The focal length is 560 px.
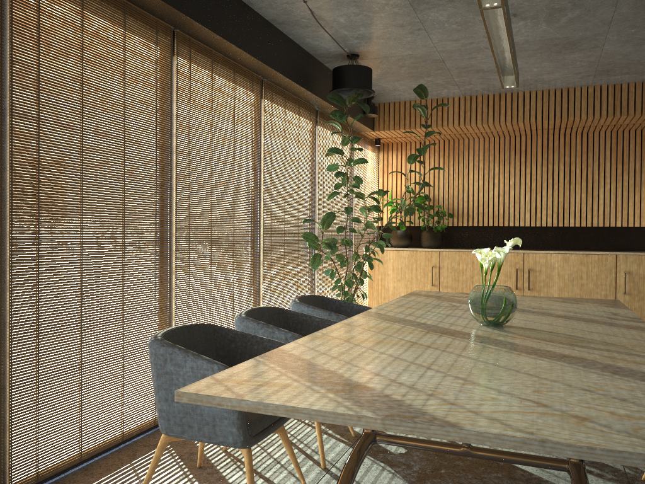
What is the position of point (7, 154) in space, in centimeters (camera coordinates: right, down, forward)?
(-170, -47, 302)

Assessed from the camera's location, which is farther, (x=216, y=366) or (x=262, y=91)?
(x=262, y=91)

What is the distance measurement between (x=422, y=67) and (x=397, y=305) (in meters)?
3.51

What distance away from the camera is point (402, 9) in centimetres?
498

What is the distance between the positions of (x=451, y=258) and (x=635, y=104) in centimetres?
323

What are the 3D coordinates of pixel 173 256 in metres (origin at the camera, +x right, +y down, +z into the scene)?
(-1.18, 0.11, 4.41)

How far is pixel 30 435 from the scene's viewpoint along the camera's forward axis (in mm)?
3168

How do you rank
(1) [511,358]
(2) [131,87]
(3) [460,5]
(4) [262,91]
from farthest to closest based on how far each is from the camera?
1. (4) [262,91]
2. (3) [460,5]
3. (2) [131,87]
4. (1) [511,358]

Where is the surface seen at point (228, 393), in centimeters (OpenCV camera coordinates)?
(-32, 52, 193)

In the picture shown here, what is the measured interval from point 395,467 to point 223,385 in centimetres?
197

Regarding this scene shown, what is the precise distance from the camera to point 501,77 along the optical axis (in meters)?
4.94

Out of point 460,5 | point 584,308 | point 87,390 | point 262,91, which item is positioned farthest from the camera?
point 262,91

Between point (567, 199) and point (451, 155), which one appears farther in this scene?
point (451, 155)

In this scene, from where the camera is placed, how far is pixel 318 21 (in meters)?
5.27

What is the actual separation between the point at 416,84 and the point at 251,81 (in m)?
2.83

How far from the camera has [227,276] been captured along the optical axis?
5124 mm

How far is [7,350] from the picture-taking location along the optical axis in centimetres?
303

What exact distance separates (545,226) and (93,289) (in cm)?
733

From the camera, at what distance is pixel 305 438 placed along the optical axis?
4.06 metres

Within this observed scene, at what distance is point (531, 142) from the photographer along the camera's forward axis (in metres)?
8.97

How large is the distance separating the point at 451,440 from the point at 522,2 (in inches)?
172

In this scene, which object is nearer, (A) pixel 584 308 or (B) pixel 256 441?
(B) pixel 256 441

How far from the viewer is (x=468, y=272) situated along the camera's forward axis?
28.1ft
